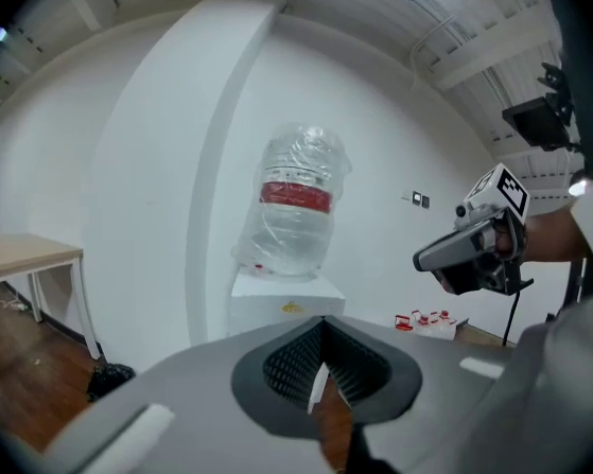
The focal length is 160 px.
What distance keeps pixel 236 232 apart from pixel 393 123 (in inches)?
56.47

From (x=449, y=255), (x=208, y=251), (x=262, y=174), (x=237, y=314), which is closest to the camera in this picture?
(x=449, y=255)

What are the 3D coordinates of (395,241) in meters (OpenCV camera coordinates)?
(0.715, 0.030, 1.045)

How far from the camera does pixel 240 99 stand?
72.9 cm

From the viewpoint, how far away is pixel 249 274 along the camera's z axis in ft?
1.55

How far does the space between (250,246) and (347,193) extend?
0.72 meters

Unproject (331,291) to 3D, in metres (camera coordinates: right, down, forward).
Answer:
(0.105, 0.163, 0.460)

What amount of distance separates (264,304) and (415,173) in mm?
1464

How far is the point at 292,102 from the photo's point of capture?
2.653 feet

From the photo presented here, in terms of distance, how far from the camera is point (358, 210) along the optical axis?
0.95 m

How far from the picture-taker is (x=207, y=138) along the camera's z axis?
504mm

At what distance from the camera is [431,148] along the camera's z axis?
115.9cm

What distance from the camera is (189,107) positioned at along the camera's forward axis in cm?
46.2

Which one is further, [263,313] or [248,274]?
[248,274]

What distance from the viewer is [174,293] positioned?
19.20 inches

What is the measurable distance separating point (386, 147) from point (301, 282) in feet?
3.81

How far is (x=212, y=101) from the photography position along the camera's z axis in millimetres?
481

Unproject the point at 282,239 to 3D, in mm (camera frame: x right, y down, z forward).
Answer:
(-37, 6, 428)

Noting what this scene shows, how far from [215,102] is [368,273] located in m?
1.22

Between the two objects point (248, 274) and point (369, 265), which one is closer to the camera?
point (248, 274)

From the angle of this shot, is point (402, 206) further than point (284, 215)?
Yes

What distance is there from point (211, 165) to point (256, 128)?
35.1cm

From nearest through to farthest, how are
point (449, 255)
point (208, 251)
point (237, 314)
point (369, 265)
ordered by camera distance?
point (449, 255) < point (237, 314) < point (208, 251) < point (369, 265)
